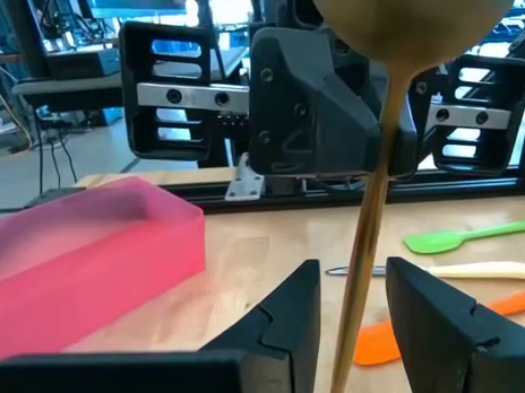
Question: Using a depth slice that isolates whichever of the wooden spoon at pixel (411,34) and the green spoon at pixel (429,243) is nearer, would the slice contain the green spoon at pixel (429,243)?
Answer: no

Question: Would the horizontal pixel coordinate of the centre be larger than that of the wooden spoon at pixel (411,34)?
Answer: no

